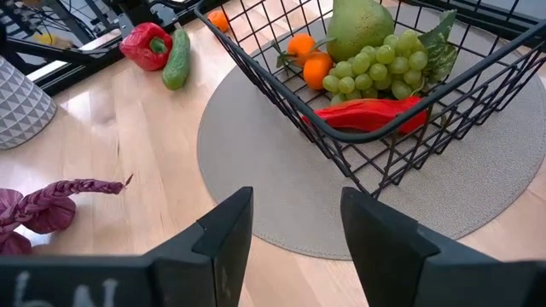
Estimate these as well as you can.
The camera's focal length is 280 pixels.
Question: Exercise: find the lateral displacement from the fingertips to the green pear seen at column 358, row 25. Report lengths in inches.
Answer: 3 inches right

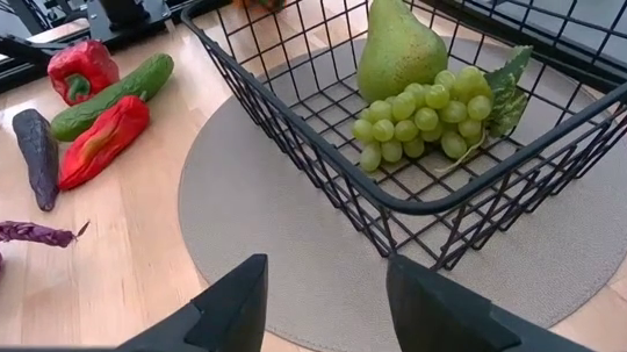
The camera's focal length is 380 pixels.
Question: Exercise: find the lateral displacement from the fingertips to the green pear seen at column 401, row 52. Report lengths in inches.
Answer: 3 inches right

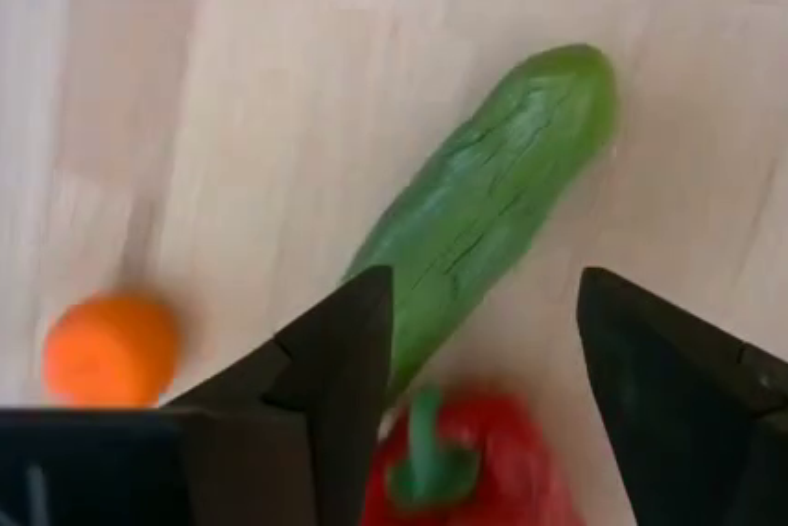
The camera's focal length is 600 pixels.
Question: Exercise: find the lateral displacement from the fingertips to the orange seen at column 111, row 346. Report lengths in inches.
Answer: 4 inches left

